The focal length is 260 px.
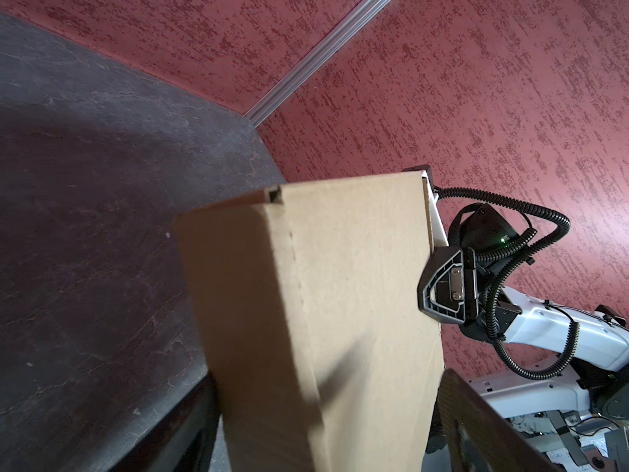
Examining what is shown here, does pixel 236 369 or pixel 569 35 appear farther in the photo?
pixel 569 35

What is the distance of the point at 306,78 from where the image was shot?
759 millimetres

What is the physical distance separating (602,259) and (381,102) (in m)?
0.67

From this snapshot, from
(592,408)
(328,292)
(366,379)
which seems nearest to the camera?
(328,292)

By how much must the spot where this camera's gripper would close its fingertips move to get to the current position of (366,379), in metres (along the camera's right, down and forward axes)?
(0.017, 0.006, 0.016)

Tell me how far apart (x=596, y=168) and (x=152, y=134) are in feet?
3.06

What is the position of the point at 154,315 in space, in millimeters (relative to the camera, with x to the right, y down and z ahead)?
(-162, 75, 282)

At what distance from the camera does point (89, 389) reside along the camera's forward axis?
0.702ft

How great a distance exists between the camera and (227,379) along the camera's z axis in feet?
0.29

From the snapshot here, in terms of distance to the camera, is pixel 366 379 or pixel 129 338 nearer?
pixel 366 379

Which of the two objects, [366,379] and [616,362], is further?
[616,362]

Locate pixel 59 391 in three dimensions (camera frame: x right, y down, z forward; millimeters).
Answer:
(-180, 103, 201)

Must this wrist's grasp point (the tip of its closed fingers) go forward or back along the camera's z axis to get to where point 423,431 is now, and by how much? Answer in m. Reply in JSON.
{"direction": "forward", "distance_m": 0.100}

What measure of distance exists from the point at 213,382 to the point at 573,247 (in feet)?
2.86

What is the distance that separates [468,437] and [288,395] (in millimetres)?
53

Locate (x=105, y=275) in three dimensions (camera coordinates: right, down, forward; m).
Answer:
(-0.196, 0.034, 0.264)

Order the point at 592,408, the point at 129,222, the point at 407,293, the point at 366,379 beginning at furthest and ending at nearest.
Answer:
the point at 592,408
the point at 129,222
the point at 407,293
the point at 366,379

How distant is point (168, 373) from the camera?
0.26 m

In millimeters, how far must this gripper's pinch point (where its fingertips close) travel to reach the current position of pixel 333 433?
13

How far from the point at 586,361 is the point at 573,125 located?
0.53 metres

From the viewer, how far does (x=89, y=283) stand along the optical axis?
25.0cm

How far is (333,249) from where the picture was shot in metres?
0.09

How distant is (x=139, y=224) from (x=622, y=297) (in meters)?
1.02

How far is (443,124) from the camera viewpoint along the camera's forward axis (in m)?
0.68

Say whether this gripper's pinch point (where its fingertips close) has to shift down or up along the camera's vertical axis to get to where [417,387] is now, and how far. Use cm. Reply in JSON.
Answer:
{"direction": "down", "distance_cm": 4.9}

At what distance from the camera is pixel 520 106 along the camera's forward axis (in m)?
0.62

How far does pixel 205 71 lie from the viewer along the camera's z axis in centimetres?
57.9
